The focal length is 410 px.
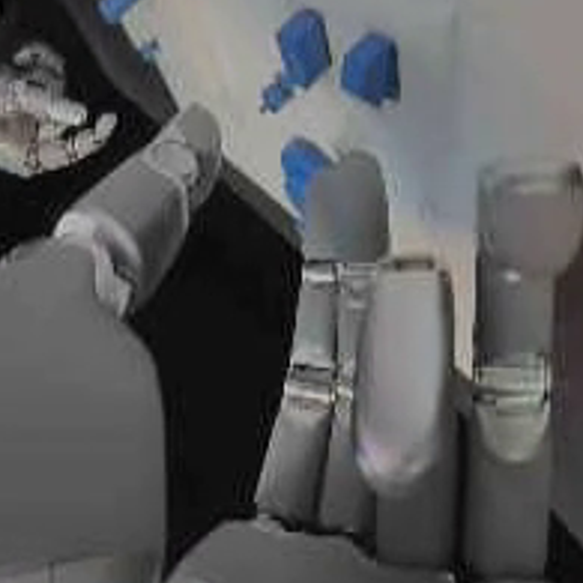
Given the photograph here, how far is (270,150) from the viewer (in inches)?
11.09

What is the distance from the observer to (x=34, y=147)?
0.33 m

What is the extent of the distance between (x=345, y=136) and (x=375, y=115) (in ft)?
0.10

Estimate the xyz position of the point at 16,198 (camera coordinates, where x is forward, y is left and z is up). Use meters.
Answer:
(0.734, 0.584, 0.163)

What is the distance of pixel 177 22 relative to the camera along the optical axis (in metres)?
0.24

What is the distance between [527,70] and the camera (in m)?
0.10

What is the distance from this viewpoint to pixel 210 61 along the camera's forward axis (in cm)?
25.2

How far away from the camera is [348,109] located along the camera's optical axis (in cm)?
18.6

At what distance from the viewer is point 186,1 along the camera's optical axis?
22.0 cm

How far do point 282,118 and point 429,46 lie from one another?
4.94 inches

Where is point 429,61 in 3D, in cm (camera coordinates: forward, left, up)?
(13.1, -4.9, 6.4)

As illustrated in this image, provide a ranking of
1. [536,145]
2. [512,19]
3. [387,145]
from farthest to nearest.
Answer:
[387,145] → [536,145] → [512,19]

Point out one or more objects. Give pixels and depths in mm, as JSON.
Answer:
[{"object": "small blocks", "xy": [375, 67], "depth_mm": 135}]

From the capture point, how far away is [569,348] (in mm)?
173

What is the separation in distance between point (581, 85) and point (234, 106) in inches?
8.77

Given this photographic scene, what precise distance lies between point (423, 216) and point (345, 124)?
52mm

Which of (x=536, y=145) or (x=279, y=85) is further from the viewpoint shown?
(x=279, y=85)

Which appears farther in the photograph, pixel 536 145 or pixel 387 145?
pixel 387 145
